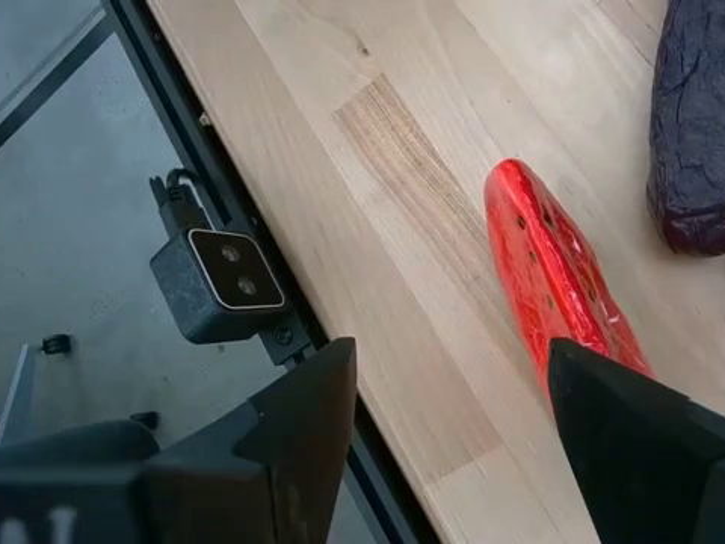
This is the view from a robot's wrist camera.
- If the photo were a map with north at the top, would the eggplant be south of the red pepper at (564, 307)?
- no
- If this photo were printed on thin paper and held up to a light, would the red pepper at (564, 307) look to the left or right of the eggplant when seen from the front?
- left
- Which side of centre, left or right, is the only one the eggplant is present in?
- right
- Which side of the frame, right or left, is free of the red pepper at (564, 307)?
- left
